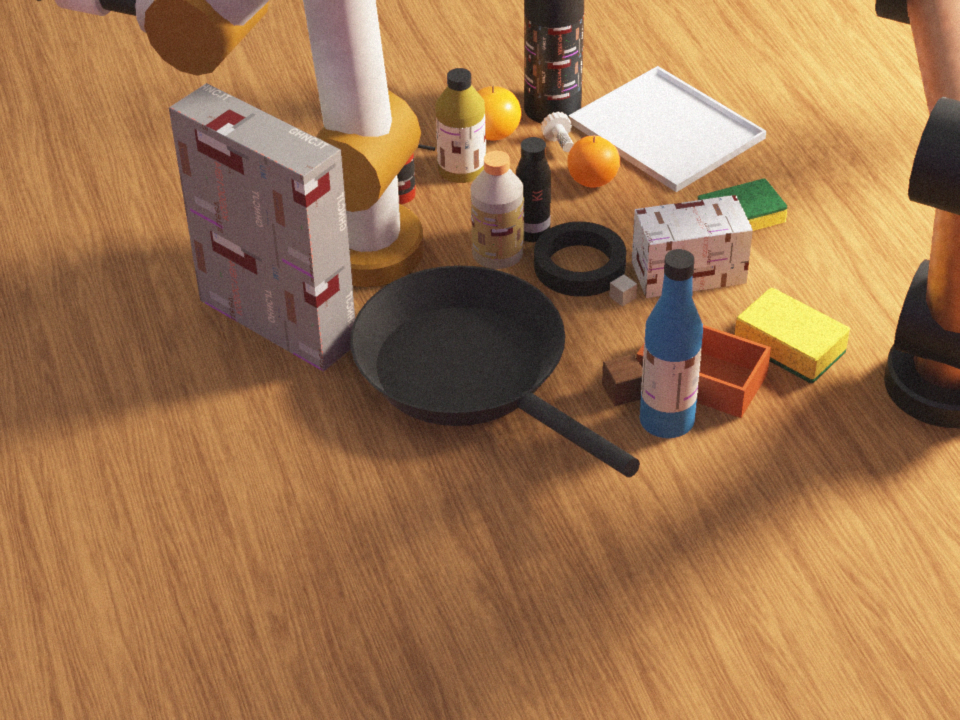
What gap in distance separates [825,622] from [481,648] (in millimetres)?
340

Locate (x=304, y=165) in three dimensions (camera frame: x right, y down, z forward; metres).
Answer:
(-0.181, -0.200, 1.891)

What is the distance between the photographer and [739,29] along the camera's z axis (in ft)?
8.370

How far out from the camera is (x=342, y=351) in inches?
82.07

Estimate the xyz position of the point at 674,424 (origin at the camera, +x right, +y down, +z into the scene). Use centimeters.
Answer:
(20.9, 6.9, 197.5)

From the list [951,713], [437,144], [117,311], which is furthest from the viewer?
[437,144]

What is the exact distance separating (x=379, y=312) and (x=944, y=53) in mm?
683

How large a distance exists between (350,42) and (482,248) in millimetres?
328

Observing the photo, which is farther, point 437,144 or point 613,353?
point 437,144

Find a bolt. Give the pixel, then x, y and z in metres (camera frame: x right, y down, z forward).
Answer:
(558, 130), at (0.100, -0.294, 2.347)

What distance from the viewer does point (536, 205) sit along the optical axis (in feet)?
7.183

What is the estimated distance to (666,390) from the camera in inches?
76.35

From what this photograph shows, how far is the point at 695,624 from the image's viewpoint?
5.927 feet

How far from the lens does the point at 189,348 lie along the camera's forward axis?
2.103 m

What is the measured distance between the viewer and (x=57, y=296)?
217.1 cm

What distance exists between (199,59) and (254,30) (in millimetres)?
536

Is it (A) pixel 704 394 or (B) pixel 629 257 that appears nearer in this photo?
(A) pixel 704 394

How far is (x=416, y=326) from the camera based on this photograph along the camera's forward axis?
83.38 inches
